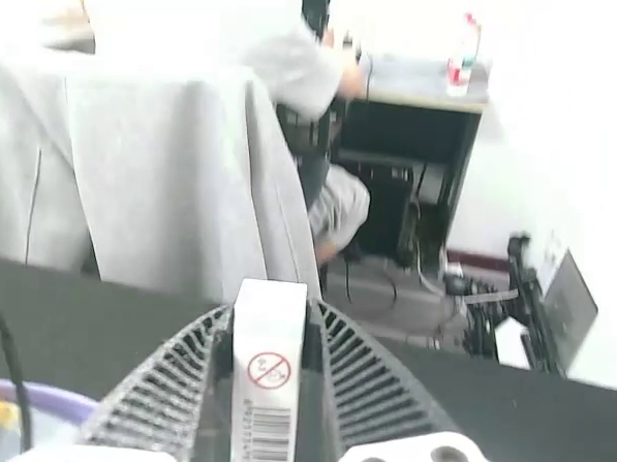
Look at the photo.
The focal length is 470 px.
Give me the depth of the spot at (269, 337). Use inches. about 4.8in
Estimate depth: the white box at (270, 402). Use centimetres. about 12.7cm
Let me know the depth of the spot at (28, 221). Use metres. about 0.779m
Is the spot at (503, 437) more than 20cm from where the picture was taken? yes
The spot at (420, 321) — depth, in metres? about 1.522m
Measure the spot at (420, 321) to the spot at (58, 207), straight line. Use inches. about 44.3in
